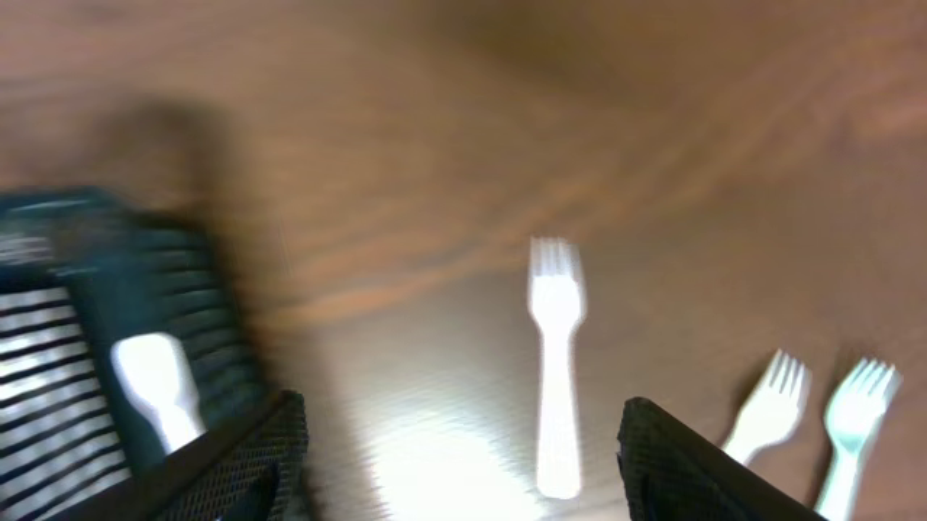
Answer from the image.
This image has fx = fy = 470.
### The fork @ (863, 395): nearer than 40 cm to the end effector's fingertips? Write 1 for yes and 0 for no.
1

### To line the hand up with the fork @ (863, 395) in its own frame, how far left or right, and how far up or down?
23.7 cm to the right and 11.6 cm down

